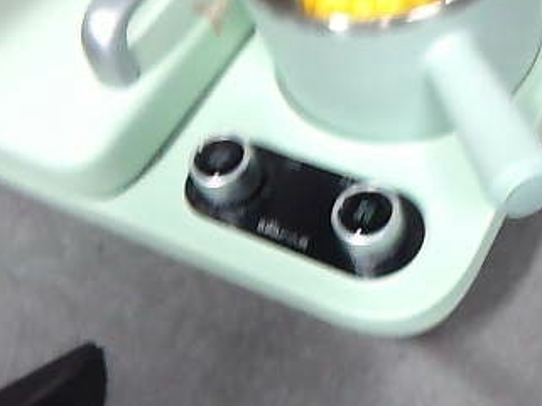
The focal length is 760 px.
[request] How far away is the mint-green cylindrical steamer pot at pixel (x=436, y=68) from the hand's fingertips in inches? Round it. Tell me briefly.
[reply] 9 inches.
